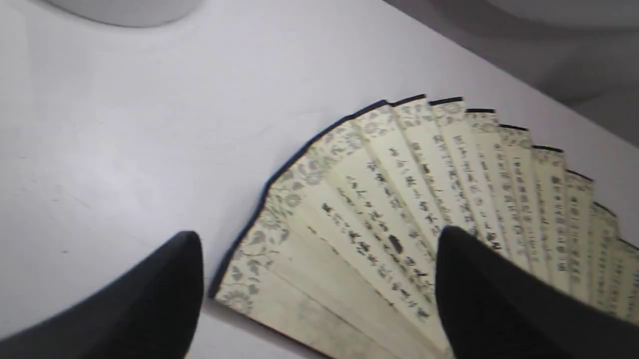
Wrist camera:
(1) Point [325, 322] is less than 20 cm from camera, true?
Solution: No
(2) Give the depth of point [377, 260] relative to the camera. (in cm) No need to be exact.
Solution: Point [377, 260] sits about 32 cm away.
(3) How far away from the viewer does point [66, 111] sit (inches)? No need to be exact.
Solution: Around 9 in.
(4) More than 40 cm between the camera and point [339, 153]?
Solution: No
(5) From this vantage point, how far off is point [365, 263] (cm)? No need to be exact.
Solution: Close to 31 cm.
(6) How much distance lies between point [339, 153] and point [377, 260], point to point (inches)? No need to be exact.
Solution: ~3 in
